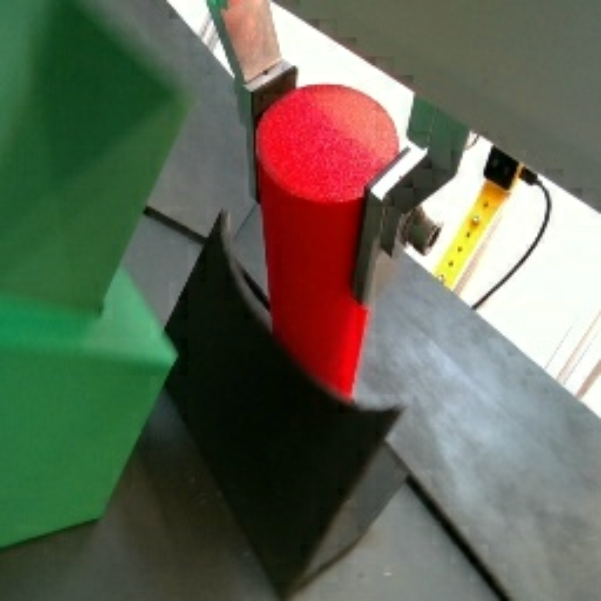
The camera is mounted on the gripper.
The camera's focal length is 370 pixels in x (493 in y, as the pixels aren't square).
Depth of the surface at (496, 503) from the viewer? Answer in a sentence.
The surface at (496, 503) has a depth from the camera of 32.5 cm.

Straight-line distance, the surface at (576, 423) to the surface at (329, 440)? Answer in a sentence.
The distance of the surface at (576, 423) from the surface at (329, 440) is about 36.3 cm.

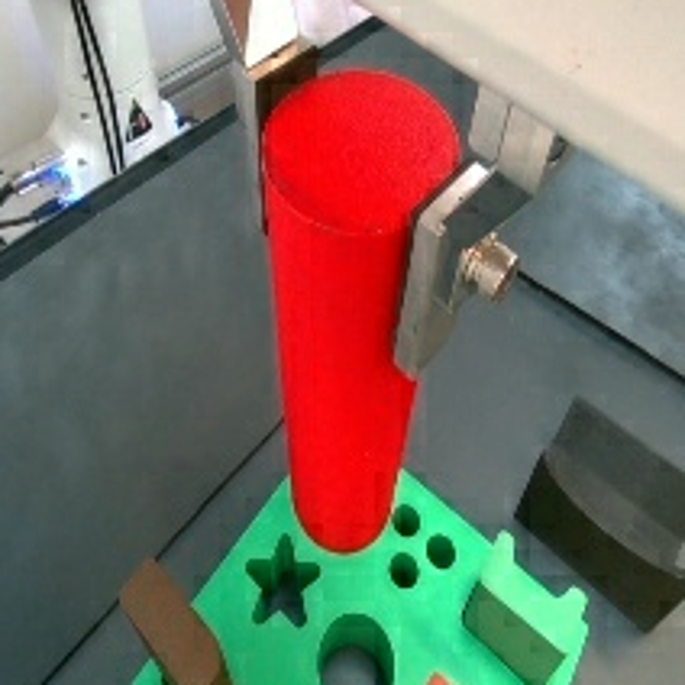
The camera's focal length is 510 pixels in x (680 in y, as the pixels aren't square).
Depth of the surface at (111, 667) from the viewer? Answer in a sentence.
The surface at (111, 667) has a depth from the camera of 37.5 cm.

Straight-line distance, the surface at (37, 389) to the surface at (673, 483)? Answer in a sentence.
The distance of the surface at (37, 389) from the surface at (673, 483) is about 53.2 cm.

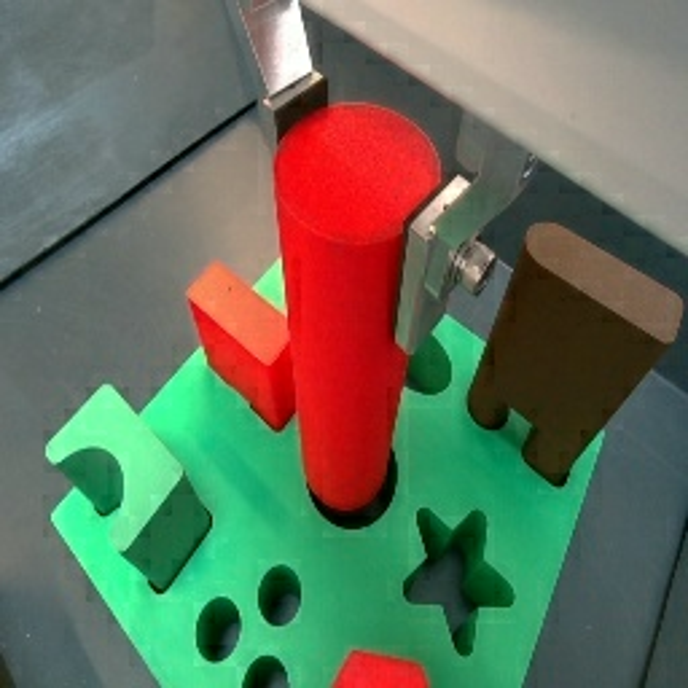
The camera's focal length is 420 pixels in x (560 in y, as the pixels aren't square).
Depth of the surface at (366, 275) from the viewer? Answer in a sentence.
The surface at (366, 275) has a depth from the camera of 12.0 cm.

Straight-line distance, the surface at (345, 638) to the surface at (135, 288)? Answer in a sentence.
The distance of the surface at (345, 638) from the surface at (135, 288) is about 28.2 cm.

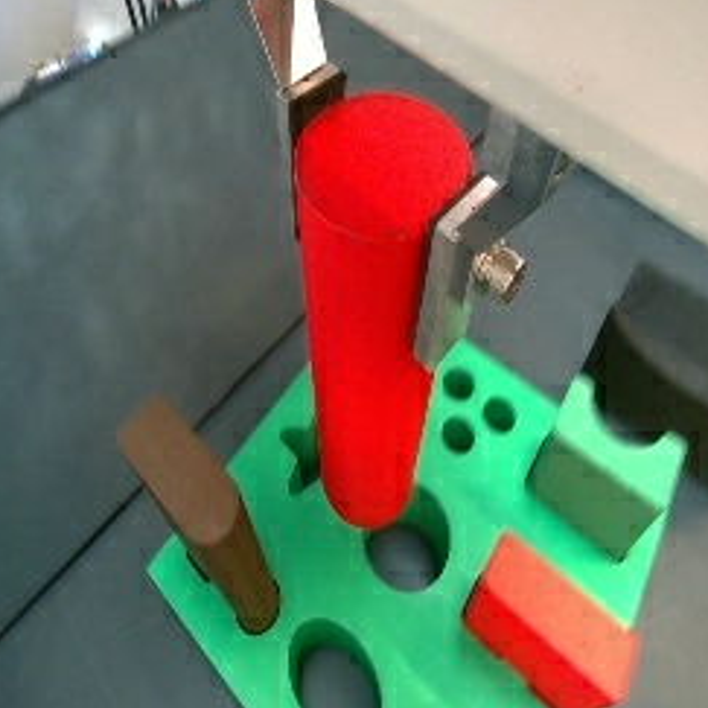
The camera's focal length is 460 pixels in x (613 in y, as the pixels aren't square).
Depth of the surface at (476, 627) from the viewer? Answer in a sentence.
The surface at (476, 627) has a depth from the camera of 23.8 cm.

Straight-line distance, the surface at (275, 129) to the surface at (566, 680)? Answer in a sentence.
The distance of the surface at (275, 129) from the surface at (566, 680) is about 36.4 cm.

